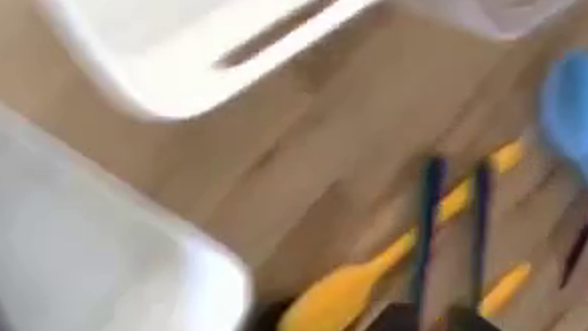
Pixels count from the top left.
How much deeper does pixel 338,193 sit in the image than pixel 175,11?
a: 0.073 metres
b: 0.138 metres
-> a
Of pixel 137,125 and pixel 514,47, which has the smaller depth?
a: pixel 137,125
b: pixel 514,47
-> a
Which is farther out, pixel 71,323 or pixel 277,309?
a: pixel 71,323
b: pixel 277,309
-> b
